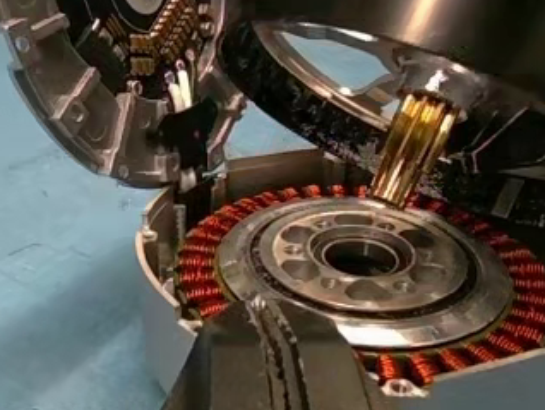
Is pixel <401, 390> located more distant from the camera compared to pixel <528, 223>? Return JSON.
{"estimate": false}

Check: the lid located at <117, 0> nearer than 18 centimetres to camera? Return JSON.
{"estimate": true}

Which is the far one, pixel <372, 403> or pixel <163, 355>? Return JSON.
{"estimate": "pixel <163, 355>"}

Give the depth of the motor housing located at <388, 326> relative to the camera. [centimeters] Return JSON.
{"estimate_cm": 13}

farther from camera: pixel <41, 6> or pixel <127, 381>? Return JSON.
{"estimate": "pixel <127, 381>"}

